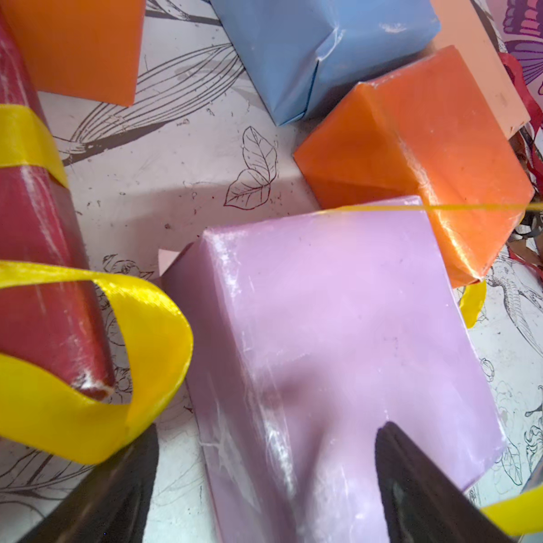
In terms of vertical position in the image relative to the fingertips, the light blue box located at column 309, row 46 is further up.
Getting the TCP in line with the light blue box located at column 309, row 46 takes 2.5 centimeters to the right and 11.6 centimeters up.
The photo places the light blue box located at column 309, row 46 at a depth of 18.4 centimeters.
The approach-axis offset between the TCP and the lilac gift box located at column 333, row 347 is 3.0 centimeters.
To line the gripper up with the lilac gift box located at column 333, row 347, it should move 2.5 centimeters to the right and 0.8 centimeters up.
